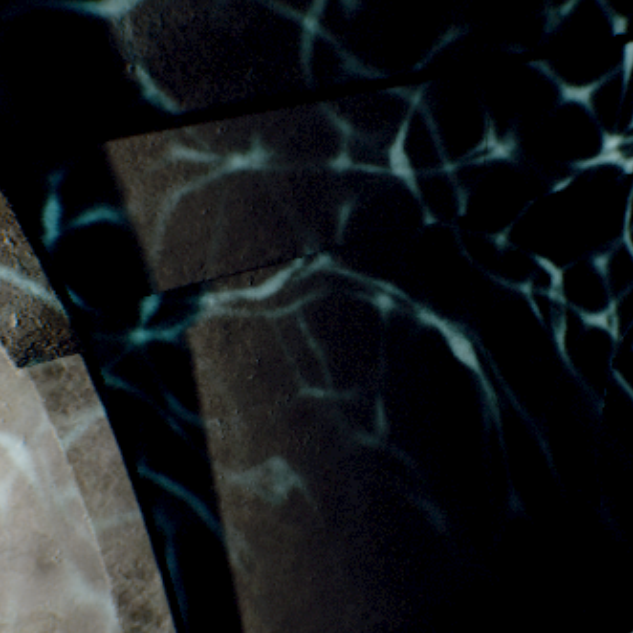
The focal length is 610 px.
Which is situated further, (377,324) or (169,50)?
(377,324)

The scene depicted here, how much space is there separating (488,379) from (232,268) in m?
1.83

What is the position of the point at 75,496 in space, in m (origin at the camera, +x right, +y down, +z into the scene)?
(-1.31, 1.01, 3.52)

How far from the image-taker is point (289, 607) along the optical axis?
11.6 ft

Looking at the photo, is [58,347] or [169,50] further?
[58,347]

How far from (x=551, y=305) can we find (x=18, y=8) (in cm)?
324

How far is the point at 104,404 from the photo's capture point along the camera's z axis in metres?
3.26

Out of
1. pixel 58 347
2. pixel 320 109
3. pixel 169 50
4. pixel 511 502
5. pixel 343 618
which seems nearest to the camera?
pixel 169 50

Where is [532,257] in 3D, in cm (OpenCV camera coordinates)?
(141, -38, 386)

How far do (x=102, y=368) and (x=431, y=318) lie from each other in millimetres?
1917

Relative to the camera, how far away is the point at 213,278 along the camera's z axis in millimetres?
3251

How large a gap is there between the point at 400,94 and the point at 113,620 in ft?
10.4

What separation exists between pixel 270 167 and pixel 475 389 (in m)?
1.96

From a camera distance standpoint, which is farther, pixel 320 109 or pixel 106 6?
pixel 320 109

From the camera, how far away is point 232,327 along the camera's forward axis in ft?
11.6

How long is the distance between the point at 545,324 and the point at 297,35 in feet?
7.95

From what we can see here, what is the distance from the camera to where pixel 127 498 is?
335cm

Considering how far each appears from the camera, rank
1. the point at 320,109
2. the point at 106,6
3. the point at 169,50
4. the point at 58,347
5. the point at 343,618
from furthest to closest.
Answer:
the point at 343,618 → the point at 58,347 → the point at 320,109 → the point at 169,50 → the point at 106,6

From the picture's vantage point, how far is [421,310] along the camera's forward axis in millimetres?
3772

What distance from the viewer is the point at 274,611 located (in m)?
3.52

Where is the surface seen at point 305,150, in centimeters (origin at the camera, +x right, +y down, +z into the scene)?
(-4, -77, 294)

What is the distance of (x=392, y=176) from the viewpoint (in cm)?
317

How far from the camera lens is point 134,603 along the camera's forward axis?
3299mm
